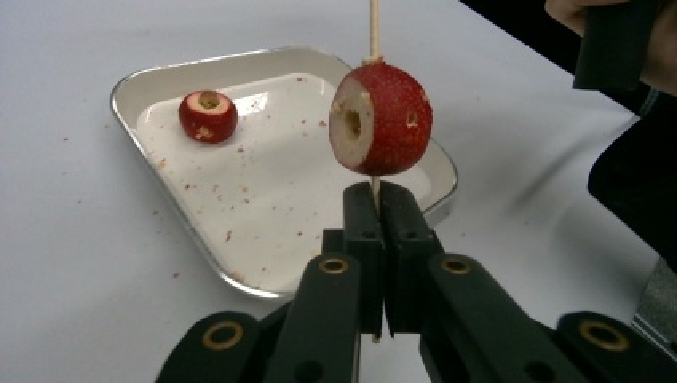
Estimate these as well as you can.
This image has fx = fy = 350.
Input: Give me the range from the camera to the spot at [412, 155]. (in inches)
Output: 3.3 inches
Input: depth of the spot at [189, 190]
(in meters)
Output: 0.164 meters
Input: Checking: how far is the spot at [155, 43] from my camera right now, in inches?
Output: 9.2 inches
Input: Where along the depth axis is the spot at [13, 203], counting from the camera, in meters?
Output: 0.141 meters
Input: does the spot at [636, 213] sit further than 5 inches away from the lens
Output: yes
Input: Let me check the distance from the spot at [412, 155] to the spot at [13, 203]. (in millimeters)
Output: 162 millimeters
